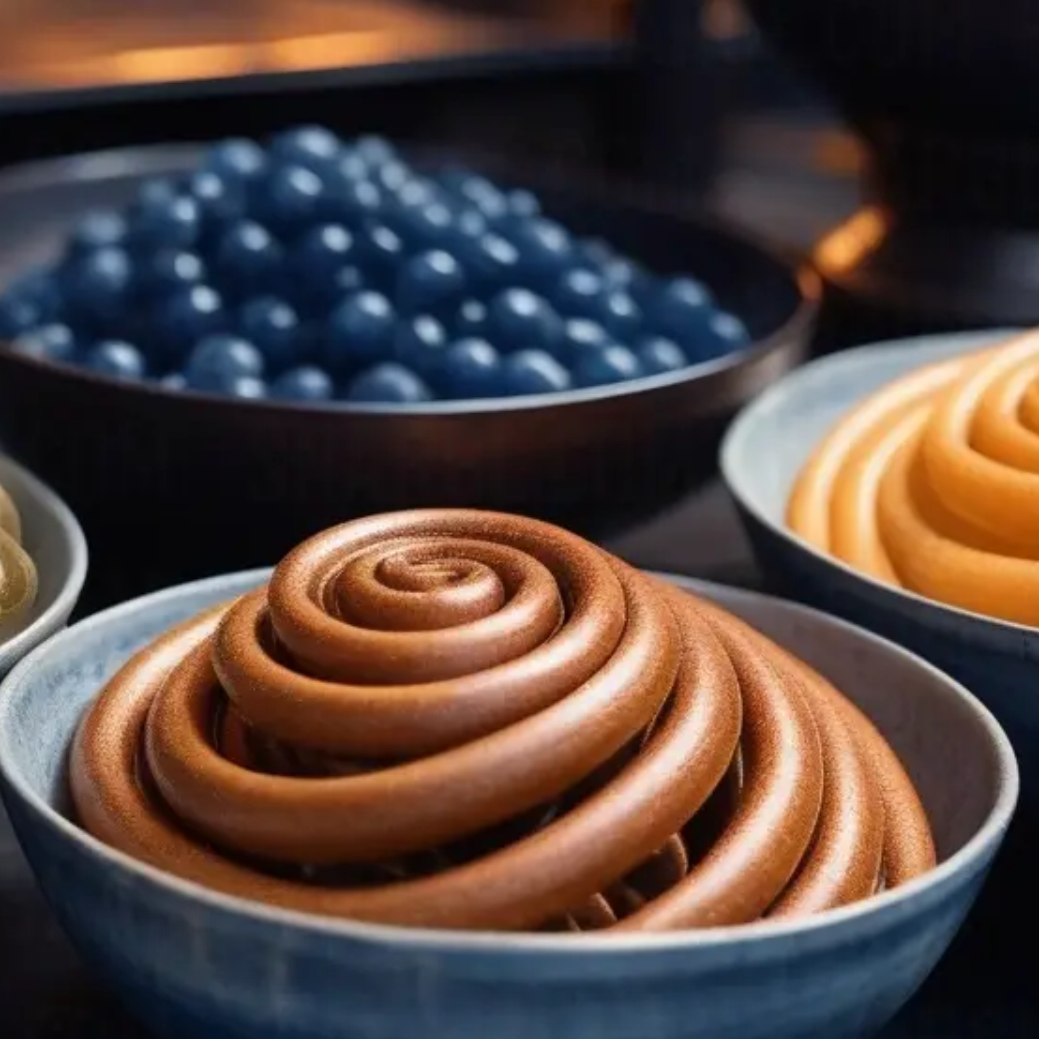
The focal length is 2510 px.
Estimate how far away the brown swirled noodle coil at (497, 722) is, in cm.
49.2
